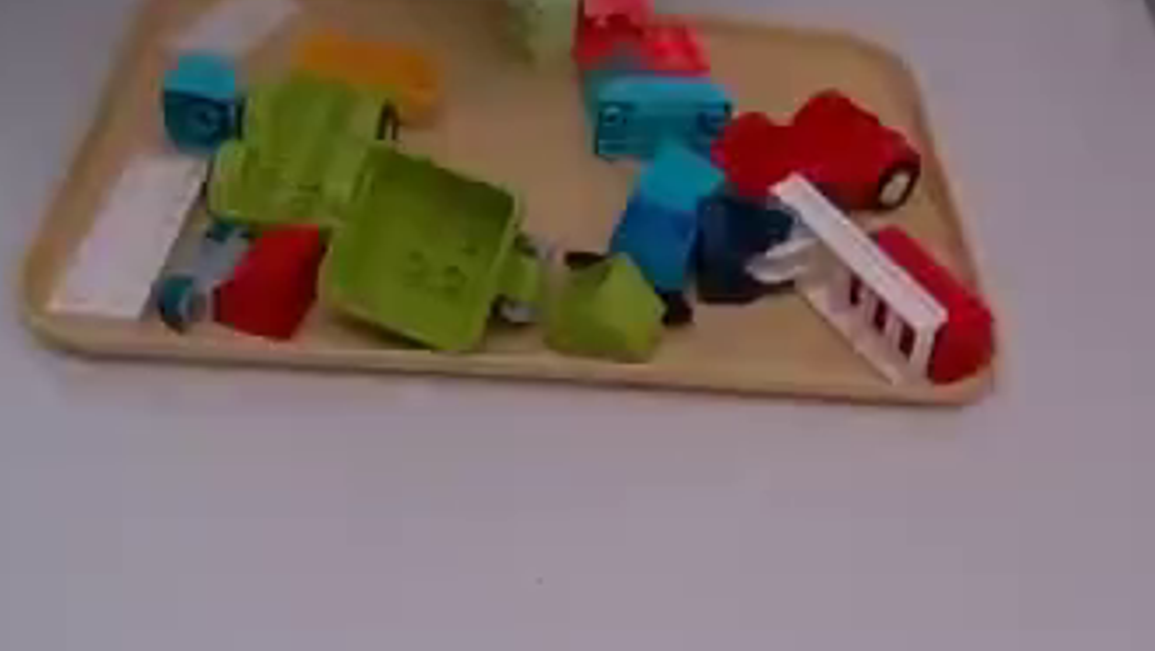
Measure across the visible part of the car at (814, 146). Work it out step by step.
Real size ≈ 9.3 cm
Edges: (721, 135), (919, 159)
Apparent size = sqrt((919 - 721)^2 + (159 - 135)^2) = 199 px
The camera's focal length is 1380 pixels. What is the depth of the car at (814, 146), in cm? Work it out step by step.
Distance = focal length * real size / apparent size = 1380 * 9.3 / 199 = 64.5 cm
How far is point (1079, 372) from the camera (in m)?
0.585
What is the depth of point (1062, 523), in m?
0.518
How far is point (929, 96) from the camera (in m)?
0.732
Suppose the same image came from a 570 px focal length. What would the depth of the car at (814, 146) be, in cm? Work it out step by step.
Distance = focal length * real size / apparent size = 570 * 9.3 / 199 = 26.6 cm
